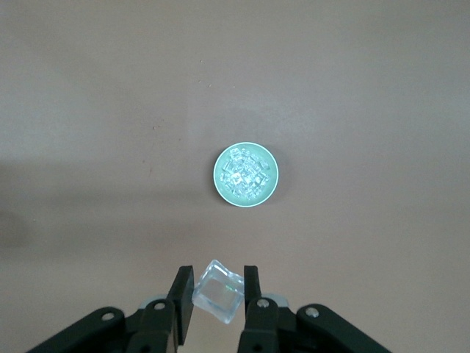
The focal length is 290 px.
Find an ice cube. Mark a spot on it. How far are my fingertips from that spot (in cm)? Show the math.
Where the fingertips would meet: pixel (217, 281), depth ≈ 16.4 cm
Ice cube: pixel (218, 292), depth ≈ 16.4 cm
Forward = object depth - fingertip depth = 16.4 - 16.4 = 0.0 cm
Right of the fingertips ≈ 0.0 cm
Down from the fingertips ≈ 0.6 cm
Total distance = sqrt(forward^2 + right^2 + down^2) = sqrt(0.0^2 + 0.0^2 + 0.6^2) = 0.6 cm
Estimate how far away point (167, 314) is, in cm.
11.0
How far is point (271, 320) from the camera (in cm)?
10.6
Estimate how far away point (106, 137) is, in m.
0.617
